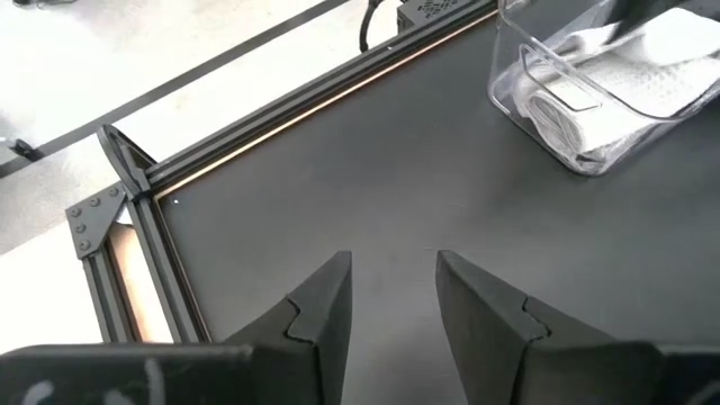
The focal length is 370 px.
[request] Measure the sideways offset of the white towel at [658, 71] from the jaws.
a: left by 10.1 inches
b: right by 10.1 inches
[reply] b
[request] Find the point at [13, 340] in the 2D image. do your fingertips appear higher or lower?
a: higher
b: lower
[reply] a
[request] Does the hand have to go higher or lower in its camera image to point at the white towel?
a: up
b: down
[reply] a
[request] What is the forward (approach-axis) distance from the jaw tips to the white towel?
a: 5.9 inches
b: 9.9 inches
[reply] b
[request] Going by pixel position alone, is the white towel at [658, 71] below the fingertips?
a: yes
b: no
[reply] b
